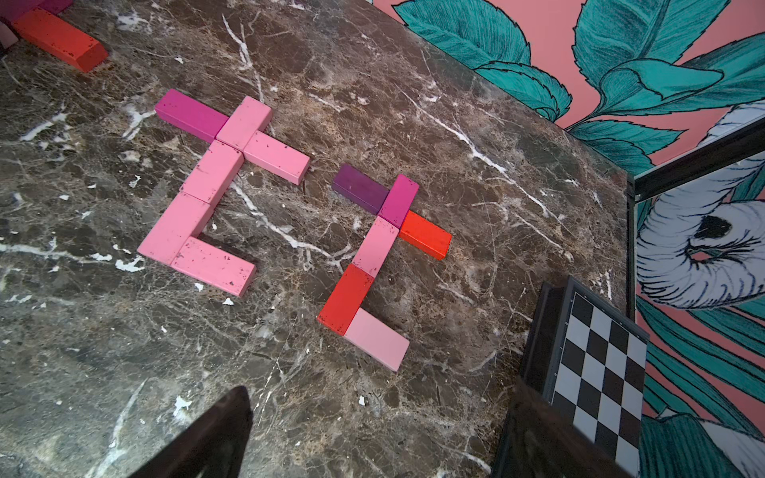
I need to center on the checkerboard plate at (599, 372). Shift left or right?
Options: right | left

right

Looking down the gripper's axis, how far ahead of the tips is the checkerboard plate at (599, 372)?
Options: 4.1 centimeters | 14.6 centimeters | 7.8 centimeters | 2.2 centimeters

14.6 centimeters

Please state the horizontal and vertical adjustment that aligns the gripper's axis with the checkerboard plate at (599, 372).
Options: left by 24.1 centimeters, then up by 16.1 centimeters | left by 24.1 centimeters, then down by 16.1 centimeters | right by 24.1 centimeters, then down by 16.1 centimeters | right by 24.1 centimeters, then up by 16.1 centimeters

right by 24.1 centimeters, then down by 16.1 centimeters

